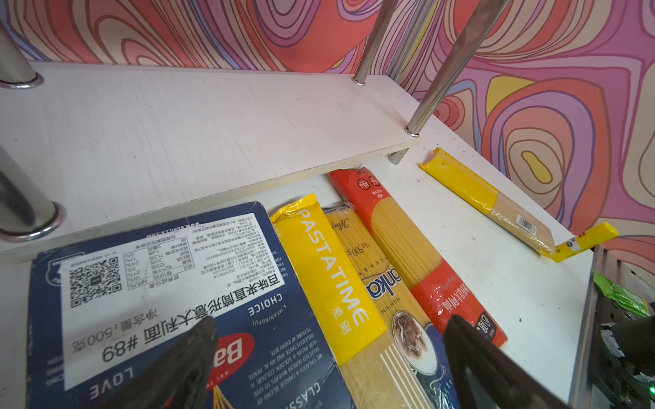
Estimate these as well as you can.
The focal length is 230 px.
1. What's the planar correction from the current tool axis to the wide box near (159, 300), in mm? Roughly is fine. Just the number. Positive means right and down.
-104, 26
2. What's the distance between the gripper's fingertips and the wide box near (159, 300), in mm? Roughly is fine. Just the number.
113
